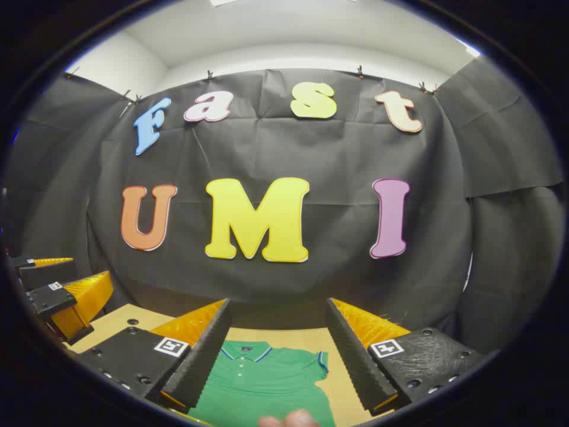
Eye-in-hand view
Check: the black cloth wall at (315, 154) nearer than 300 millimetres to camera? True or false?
false
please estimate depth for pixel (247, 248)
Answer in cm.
Around 60.1 centimetres.
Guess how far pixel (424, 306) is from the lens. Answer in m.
Around 0.560 metres.
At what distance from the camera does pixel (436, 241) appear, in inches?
Depth: 23.4 inches.
